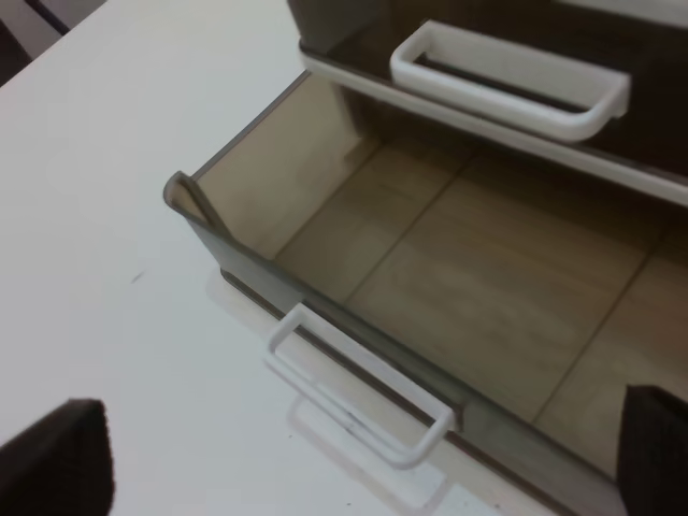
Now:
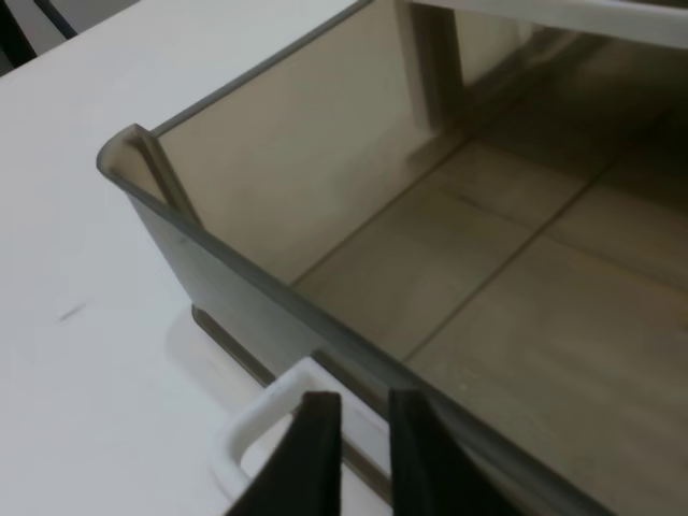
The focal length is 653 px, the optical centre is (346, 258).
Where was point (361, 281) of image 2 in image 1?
[321, 245]
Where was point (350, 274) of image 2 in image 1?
[314, 241]
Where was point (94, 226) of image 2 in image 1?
[142, 219]
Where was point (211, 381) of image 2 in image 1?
[239, 314]
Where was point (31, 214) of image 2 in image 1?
[95, 212]
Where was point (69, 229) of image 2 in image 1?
[126, 222]
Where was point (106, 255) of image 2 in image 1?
[157, 239]
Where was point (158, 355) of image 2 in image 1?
[205, 301]
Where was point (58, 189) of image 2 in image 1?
[109, 193]
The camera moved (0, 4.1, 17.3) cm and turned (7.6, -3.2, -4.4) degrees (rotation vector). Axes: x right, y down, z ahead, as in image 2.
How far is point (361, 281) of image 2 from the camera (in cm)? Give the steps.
In image 1: (321, 245)
Lens distortion: small
With the camera's turn undone = (321, 245) rotated by (-7.6, 3.2, 4.4) degrees = (355, 331)
Parallax in y = 331 - 281 = 50 px
Pixels from centre = 331 - 258 = 73 px
Depth = (focal length · move down - pixels from centre · move ahead) / parallax = (653 · 4.1 - 73 · 17.3) / 50 = (2677.3 - 1262.9) / 50 = 1414.4 / 50 = 28.3 cm
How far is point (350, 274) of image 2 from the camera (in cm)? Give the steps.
In image 1: (314, 241)
Lens distortion: small
With the camera's turn undone = (314, 241) rotated by (-7.6, 3.2, 4.4) degrees = (349, 327)
Parallax in y = 327 - 274 = 53 px
Pixels from centre = 327 - 258 = 69 px
Depth = (focal length · move down - pixels from centre · move ahead) / parallax = (653 · 4.1 - 69 · 17.3) / 53 = (2677.3 - 1193.7) / 53 = 1483.6 / 53 = 28.0 cm
